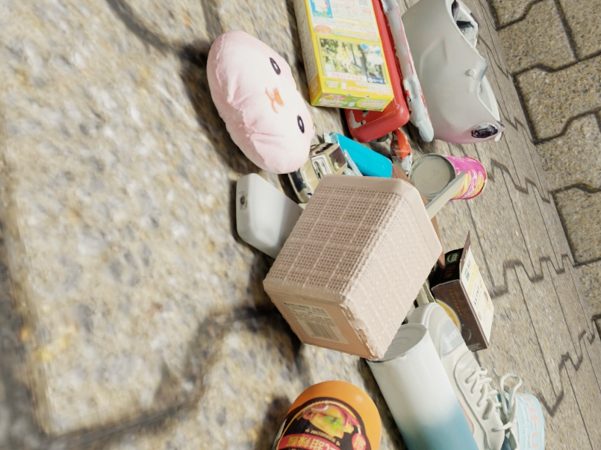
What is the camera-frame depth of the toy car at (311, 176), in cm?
63.0
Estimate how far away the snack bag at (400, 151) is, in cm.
88.4
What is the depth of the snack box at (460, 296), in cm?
92.5
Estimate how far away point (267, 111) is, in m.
0.545
